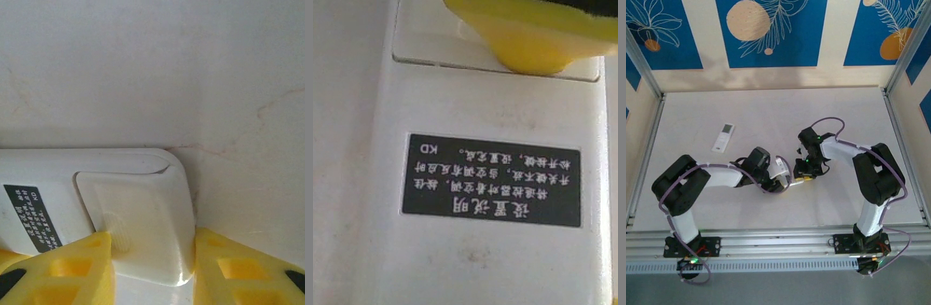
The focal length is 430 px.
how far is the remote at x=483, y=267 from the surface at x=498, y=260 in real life 0.3cm
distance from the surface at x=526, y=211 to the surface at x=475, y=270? 1.5cm
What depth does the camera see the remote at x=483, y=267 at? 7.8cm
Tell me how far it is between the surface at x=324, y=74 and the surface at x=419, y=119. 3.3cm
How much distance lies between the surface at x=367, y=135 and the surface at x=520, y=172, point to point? 3.9cm
